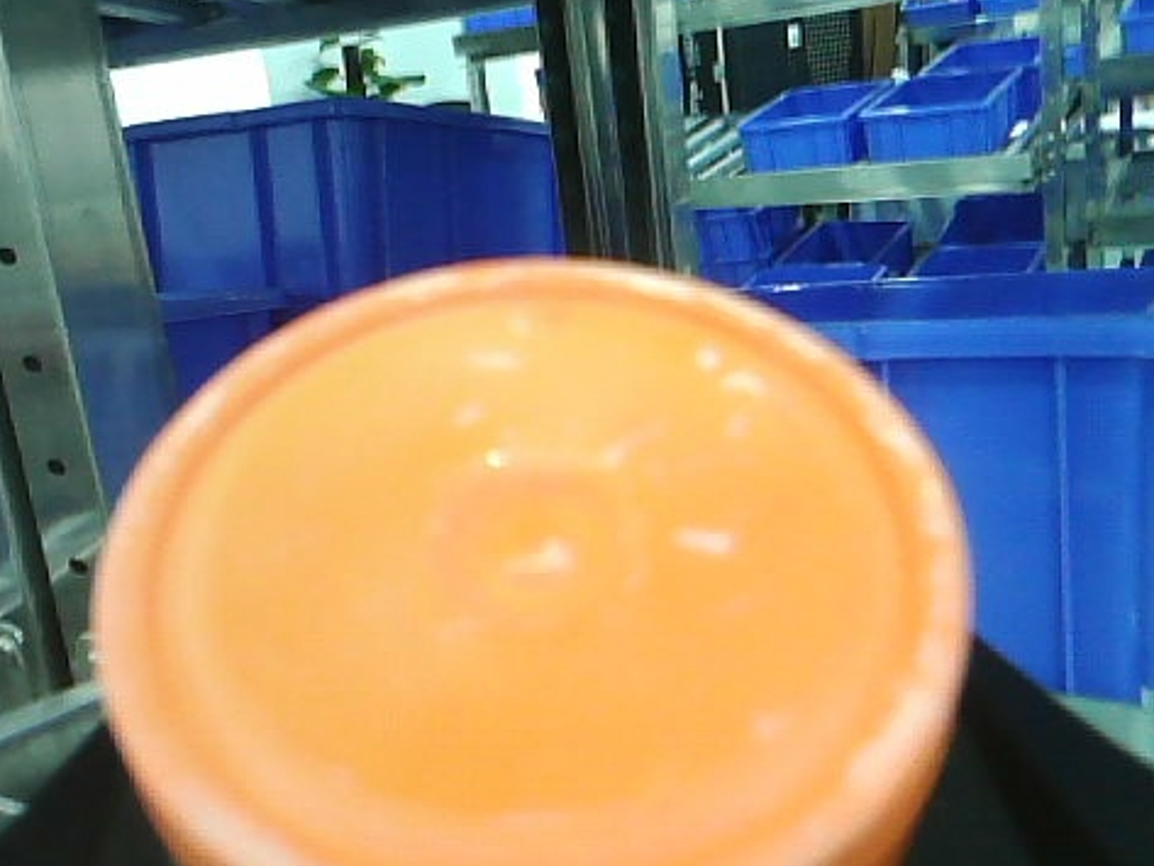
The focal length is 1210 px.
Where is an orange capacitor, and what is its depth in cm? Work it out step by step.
Pixel: (530, 603)
Endpoints: (96, 622), (967, 622)
Apparent span = 967 - 96 = 871 px
Physical span ≈ 5.6 cm
Distance = focal length * physical span / apparent span = 1210 * 5.6 / 871 = 7.8 cm
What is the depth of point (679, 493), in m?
0.083
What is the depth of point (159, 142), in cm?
98.7
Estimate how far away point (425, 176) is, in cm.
101.1
